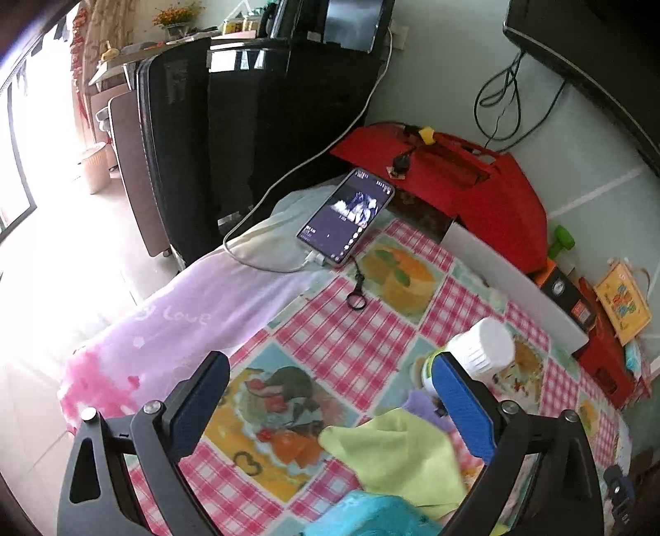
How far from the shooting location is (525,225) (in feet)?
1.140

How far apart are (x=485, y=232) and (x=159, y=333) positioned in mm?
515

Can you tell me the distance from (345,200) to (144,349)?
0.323 m

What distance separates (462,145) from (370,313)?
1.517 feet

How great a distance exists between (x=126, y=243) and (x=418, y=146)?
1.132 m

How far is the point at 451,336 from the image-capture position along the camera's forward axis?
0.298 metres

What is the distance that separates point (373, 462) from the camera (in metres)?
0.180

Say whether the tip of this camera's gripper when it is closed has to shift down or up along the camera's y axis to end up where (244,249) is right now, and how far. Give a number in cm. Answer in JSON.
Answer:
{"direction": "up", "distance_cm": 7.9}

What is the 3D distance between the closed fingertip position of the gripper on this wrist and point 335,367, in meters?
0.127

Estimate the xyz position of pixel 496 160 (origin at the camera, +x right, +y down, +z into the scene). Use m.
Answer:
(0.364, -0.269, 0.414)

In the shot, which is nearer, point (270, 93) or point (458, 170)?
point (270, 93)

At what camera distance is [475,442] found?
0.062 metres

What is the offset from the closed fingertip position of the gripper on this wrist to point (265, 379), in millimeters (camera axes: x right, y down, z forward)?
(-59, 54, 90)

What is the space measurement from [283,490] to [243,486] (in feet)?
0.114

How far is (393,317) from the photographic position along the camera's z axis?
30.0cm

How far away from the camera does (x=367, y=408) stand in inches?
8.96

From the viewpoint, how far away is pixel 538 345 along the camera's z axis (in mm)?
307

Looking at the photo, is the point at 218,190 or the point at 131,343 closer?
the point at 131,343

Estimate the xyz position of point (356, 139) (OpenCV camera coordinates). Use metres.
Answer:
(0.061, -0.324, 0.503)

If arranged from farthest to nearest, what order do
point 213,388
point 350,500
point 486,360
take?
point 486,360, point 350,500, point 213,388

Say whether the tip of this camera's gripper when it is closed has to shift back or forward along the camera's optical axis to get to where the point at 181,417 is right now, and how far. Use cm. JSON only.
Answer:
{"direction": "back", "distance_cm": 6.8}

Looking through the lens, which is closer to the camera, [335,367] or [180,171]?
[335,367]

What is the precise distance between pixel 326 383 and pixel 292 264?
156mm

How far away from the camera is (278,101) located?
39.6 centimetres

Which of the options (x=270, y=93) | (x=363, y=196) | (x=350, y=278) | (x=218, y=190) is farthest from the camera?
(x=218, y=190)

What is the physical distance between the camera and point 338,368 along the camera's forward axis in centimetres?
24.7

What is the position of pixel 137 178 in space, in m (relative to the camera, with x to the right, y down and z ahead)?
(-0.537, -0.295, 0.513)
